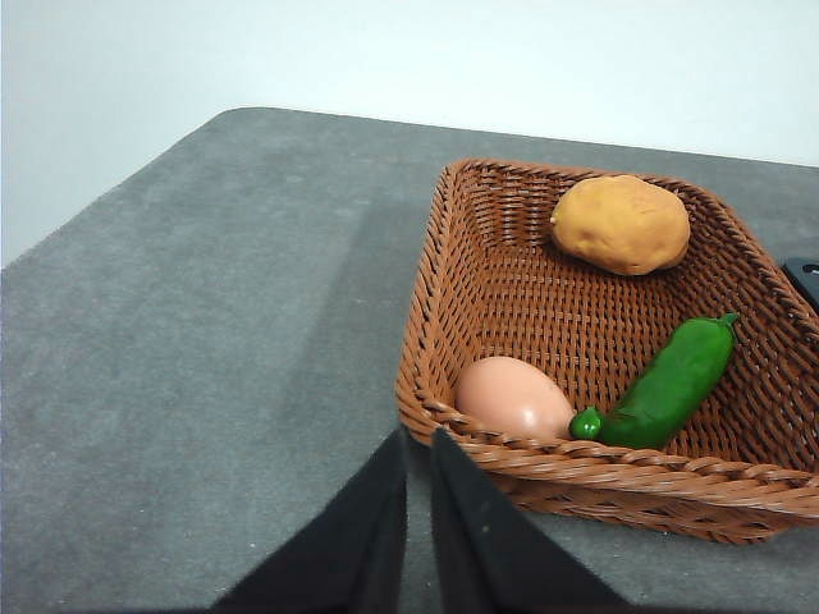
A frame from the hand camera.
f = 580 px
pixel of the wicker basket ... [442, 275]
